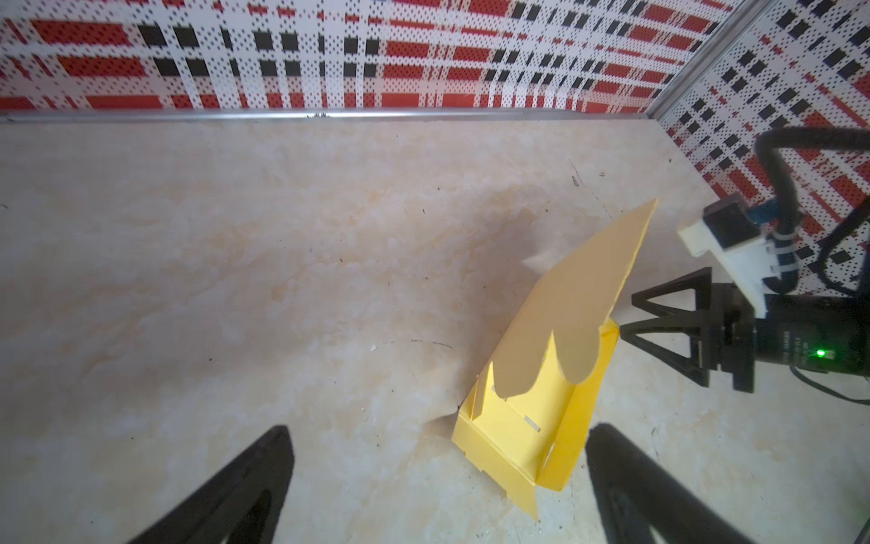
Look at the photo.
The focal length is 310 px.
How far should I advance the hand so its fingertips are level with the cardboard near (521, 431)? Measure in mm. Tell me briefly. 154 millimeters or so.
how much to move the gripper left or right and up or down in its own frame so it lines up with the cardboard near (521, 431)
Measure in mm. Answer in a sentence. Go 86 millimeters to the right and 200 millimeters down.
